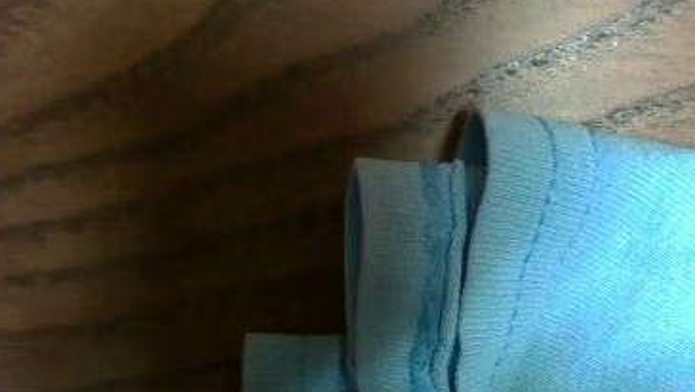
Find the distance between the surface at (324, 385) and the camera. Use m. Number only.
0.094
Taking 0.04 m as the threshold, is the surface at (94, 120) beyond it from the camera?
yes
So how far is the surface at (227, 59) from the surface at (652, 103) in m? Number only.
0.063
